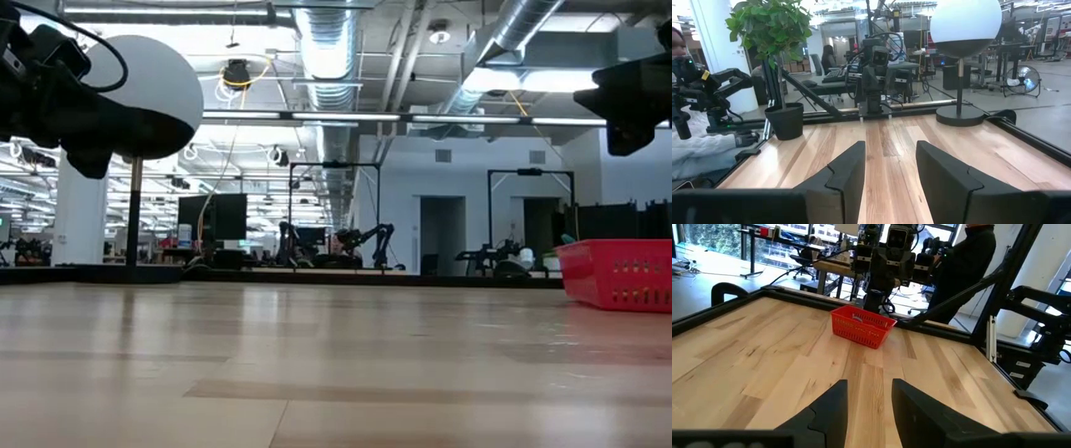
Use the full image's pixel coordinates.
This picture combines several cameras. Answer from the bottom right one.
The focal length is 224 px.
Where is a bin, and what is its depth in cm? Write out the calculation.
Pixel: (863, 327)
Edge pixels: (831, 316), (887, 335)
Apparent size = sqrt((887 - 831)^2 + (335 - 316)^2) = 59 px
Physical size: about 14.8 cm
Distance = focal length * physical size / apparent size = 224 * 14.8 / 59 = 56.2 cm
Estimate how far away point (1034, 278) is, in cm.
322.9
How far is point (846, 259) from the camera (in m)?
1.956
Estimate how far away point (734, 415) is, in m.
0.283
